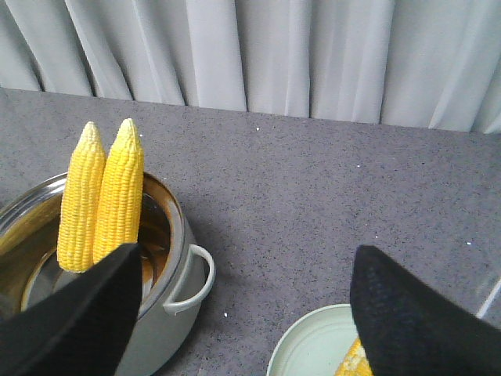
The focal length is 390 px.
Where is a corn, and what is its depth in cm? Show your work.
Position in the image: (81, 195)
Endpoints: (71, 271), (91, 122)
Size in the image = √((91 - 71)² + (271 - 122)²) = 150 px
True size ≈ 17.6 cm
Depth = focal length × true size / size in the image = 390 × 17.6 / 150 = 45.8 cm
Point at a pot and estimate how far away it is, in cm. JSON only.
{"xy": [176, 286], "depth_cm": 38.2}
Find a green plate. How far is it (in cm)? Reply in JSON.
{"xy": [314, 346], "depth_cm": 43.5}
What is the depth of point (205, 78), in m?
0.716
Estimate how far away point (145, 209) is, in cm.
48.5
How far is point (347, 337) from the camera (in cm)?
43.8
